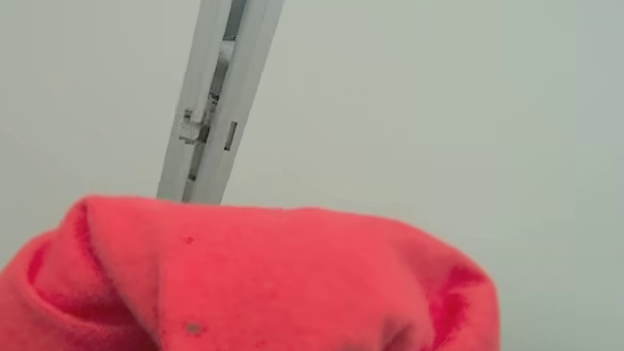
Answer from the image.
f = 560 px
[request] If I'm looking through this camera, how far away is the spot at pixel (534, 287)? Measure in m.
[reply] 0.947 metres.
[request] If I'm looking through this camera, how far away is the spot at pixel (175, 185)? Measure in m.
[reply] 0.651 metres.
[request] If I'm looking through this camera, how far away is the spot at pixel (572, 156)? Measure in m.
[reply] 0.859 metres.
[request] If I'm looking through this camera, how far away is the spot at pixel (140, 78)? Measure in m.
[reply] 0.591 metres.
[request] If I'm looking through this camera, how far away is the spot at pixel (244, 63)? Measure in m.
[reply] 0.632 metres.
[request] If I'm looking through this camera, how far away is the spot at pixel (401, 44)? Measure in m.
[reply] 0.692 metres.
